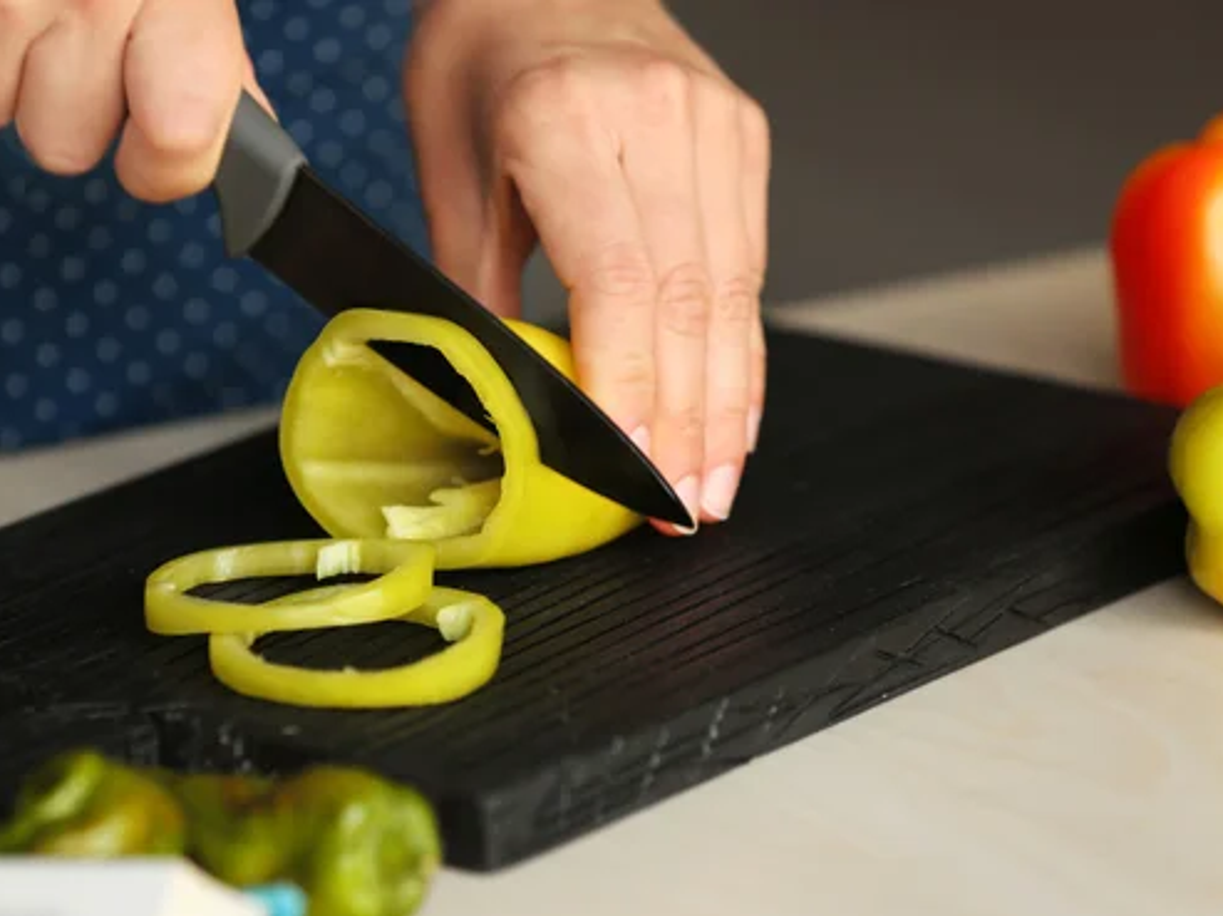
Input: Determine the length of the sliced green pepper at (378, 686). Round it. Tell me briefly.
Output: close to 5cm
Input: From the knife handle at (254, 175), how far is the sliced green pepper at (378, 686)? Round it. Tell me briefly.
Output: Around 14cm, point to point.
